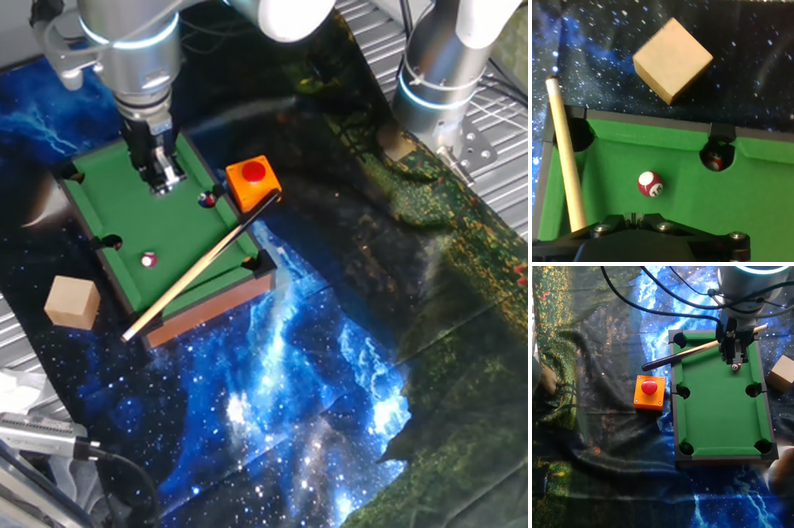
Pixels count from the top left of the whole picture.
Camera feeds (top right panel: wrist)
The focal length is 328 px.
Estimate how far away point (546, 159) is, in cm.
31.4
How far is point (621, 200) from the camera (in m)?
0.325
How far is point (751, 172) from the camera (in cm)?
32.3
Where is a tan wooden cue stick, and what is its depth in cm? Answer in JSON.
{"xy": [565, 167], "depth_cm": 29.9}
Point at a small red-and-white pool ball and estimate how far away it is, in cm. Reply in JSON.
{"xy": [651, 184], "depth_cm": 30.1}
